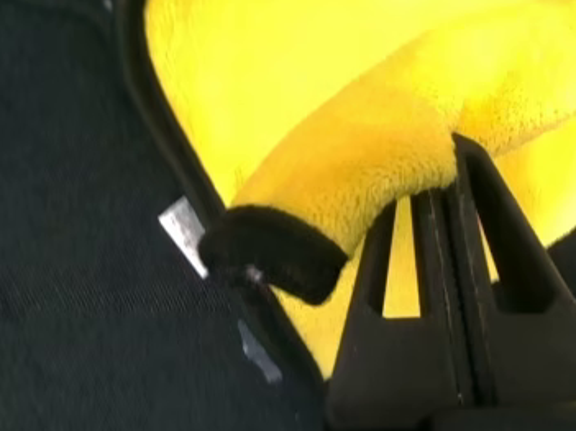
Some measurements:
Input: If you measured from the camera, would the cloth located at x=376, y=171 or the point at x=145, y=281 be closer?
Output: cloth located at x=376, y=171
